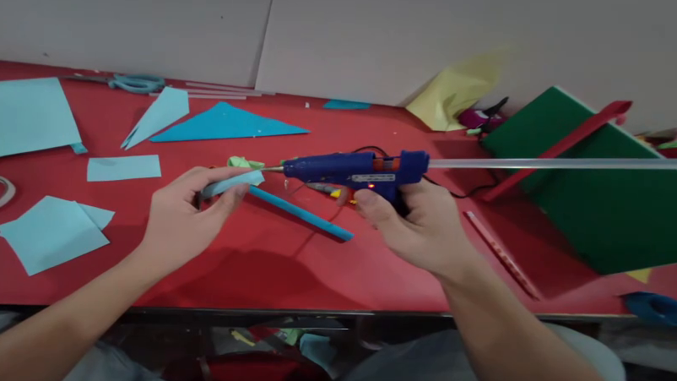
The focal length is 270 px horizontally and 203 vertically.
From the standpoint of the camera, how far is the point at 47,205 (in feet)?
0.835

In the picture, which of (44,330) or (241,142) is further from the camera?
(241,142)

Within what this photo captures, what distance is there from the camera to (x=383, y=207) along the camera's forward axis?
23.1 centimetres

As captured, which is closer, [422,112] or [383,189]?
[383,189]

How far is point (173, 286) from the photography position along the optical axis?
0.793 feet

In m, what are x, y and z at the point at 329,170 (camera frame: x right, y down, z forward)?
(-0.008, -0.020, 0.223)

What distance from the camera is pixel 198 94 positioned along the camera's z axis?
56.1 centimetres

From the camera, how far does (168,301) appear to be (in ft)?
0.739

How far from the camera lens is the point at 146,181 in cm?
34.6

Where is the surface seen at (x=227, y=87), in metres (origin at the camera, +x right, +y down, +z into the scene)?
(-0.245, -0.306, 0.603)

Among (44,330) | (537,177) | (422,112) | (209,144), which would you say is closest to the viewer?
(44,330)

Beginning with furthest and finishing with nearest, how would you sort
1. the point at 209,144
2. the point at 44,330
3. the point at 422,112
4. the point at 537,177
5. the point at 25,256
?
the point at 422,112, the point at 537,177, the point at 209,144, the point at 25,256, the point at 44,330

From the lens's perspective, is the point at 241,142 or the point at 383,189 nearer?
the point at 383,189

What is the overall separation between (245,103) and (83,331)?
0.591 meters

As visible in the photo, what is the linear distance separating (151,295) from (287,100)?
59.3cm

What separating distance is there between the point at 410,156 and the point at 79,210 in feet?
1.263

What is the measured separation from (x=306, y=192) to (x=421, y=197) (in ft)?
0.719

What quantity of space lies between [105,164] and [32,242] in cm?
19.0

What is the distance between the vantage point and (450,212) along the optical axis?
24.6cm

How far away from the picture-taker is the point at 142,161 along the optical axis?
372mm

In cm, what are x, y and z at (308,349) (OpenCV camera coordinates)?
(-8.5, 72.3, 84.7)

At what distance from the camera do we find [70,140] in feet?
1.113

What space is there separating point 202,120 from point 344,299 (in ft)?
1.563
